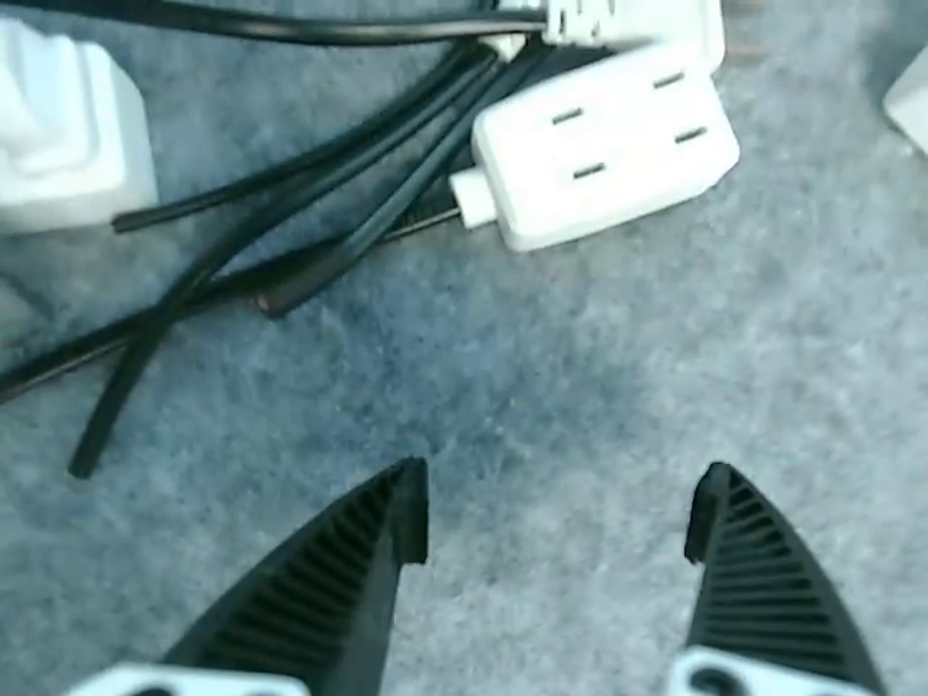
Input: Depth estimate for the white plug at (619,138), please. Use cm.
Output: The distance between the lens and the white plug at (619,138) is 13.2 cm.
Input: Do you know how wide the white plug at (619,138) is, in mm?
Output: The width across the white plug at (619,138) works out to 32 mm.
